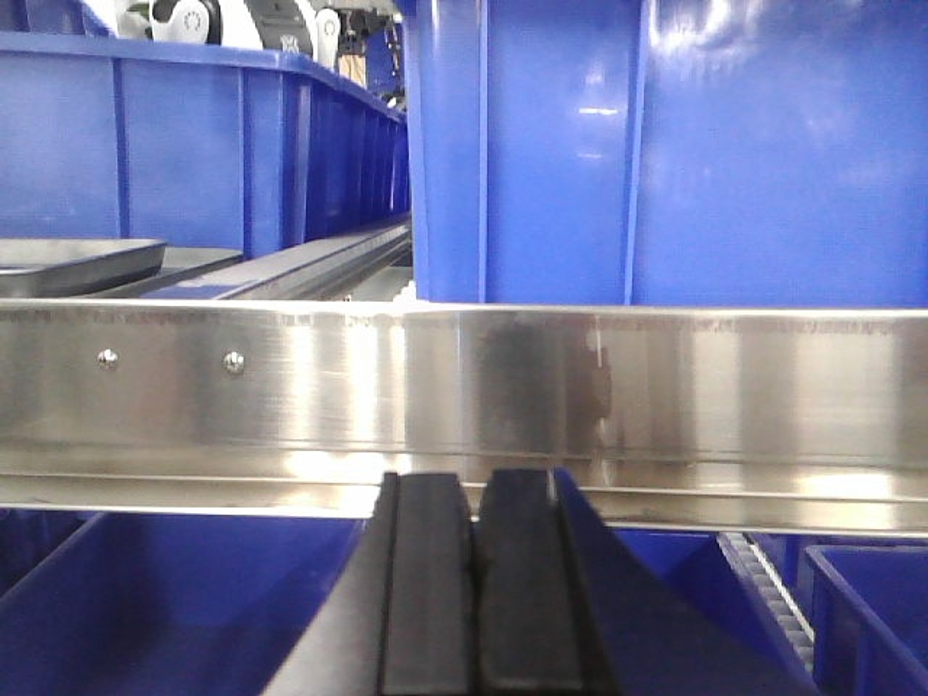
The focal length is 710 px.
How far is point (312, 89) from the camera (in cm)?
59.6
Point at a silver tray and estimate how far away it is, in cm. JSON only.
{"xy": [73, 276], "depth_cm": 40.0}
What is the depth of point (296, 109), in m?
0.586
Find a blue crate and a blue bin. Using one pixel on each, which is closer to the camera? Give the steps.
Blue crate: at (192, 145), depth ≈ 54.5 cm
Blue bin: at (150, 605), depth ≈ 91.1 cm
Depths: 54.5 < 91.1
Closer: blue crate
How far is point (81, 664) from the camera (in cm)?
82.8
